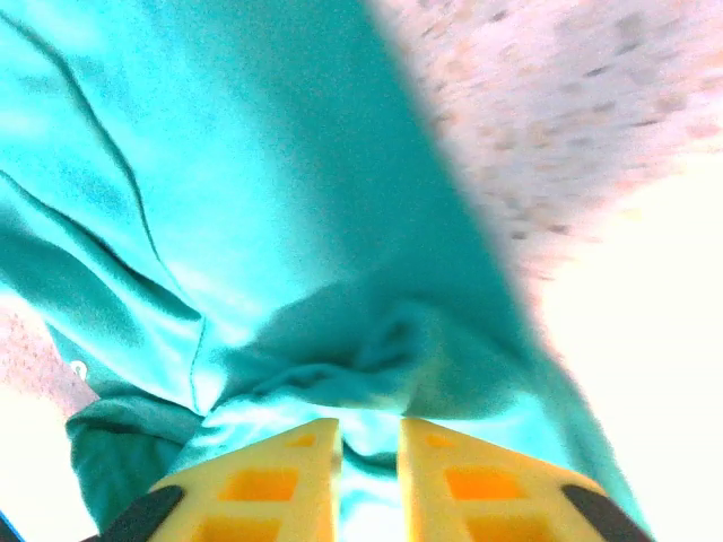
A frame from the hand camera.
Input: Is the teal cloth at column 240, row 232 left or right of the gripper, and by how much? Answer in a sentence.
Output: The side-to-side move that centers the gripper on the teal cloth at column 240, row 232 is 4 cm left.
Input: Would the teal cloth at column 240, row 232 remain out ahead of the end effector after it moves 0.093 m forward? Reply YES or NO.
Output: NO.
